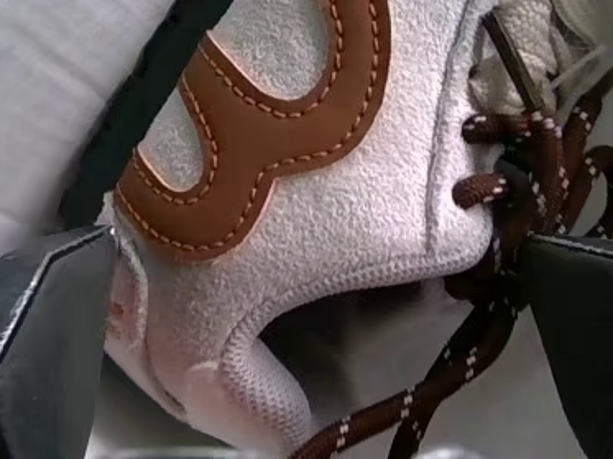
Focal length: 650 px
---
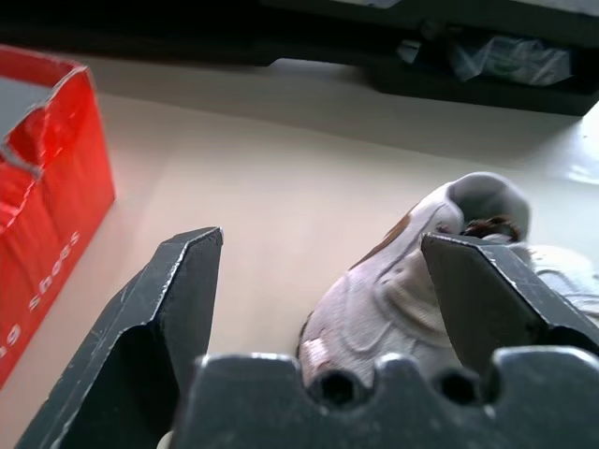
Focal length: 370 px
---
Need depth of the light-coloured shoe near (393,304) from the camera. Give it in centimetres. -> 14.7
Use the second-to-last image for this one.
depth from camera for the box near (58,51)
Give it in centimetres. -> 10.5
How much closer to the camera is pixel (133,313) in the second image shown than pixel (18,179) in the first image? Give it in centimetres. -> 4.9
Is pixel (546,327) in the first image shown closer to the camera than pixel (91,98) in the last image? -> Yes
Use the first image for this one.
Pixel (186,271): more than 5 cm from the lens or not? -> Yes
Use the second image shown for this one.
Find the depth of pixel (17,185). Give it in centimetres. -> 14.1
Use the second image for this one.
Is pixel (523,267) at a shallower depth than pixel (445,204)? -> Yes
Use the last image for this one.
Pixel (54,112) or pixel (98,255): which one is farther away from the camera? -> pixel (98,255)
